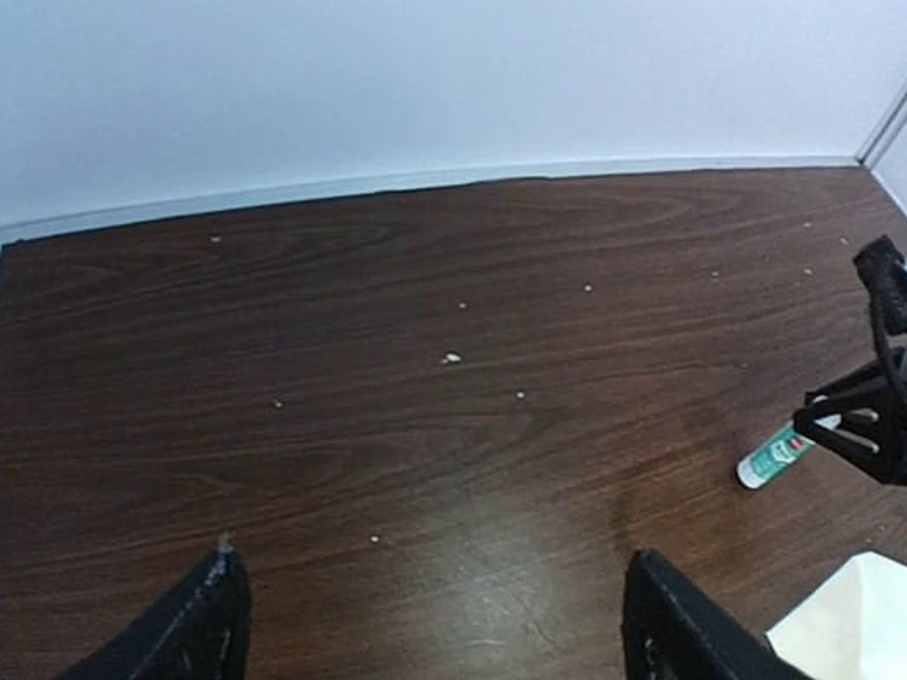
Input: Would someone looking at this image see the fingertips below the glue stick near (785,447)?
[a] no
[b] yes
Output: [b] yes
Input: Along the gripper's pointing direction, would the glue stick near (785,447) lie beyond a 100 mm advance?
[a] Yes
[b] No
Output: [a] Yes
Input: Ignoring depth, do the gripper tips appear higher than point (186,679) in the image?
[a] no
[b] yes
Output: [b] yes
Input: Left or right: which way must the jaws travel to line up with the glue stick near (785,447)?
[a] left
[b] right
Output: [b] right
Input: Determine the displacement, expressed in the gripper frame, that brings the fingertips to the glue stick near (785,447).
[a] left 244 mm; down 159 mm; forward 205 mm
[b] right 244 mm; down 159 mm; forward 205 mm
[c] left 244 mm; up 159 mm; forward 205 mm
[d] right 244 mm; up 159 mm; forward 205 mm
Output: [b] right 244 mm; down 159 mm; forward 205 mm
